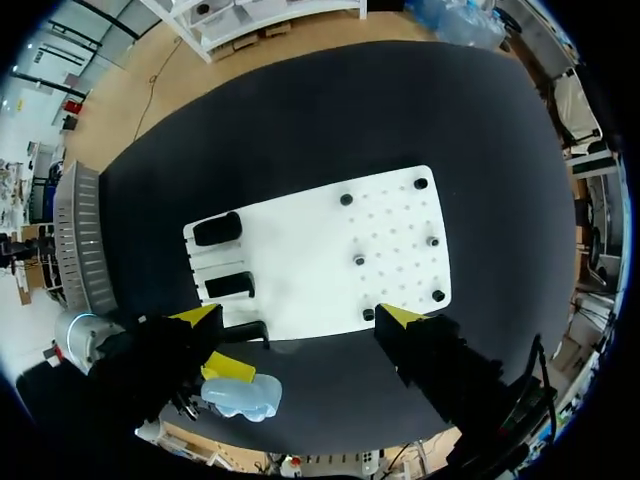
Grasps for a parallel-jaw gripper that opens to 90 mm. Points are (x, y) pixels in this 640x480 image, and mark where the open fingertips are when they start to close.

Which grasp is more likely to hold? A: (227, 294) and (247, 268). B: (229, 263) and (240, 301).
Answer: B

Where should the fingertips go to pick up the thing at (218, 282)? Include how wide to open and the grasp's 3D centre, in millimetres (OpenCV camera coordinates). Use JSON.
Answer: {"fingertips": [[232, 262], [241, 300]], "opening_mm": 44, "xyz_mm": [-77, 54, 219]}

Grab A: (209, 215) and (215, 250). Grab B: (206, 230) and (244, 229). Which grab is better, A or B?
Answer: A

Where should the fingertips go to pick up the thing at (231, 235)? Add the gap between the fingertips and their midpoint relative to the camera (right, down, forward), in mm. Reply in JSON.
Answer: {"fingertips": [[219, 208], [229, 252]], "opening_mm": 50, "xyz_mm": [-90, -4, 219]}

